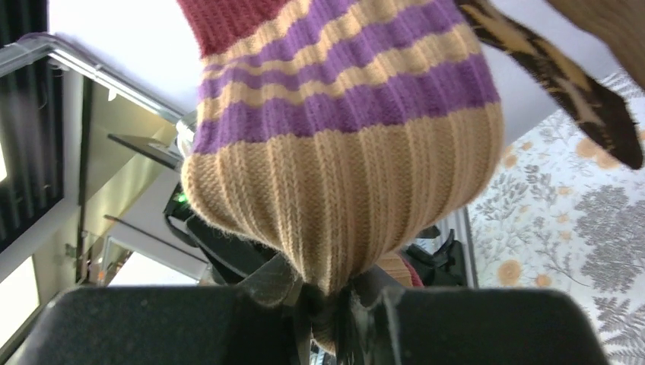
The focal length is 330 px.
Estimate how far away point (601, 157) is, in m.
0.45
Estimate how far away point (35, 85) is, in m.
2.73
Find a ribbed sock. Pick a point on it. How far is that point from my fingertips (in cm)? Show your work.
Where the fingertips would meet: pixel (323, 226), depth ~ 14.9 cm
Ribbed sock: pixel (342, 175), depth ~ 7.8 cm
Ahead = object depth - fingertip depth = 7.8 - 14.9 = -7.1 cm
Right of the fingertips ~ 0.5 cm
Down from the fingertips ~ -2.1 cm
Distance = sqrt(ahead**2 + right**2 + down**2) = sqrt((-7.1)**2 + 0.5**2 + (-2.1)**2) = 7.4 cm
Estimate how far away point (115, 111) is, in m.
3.19
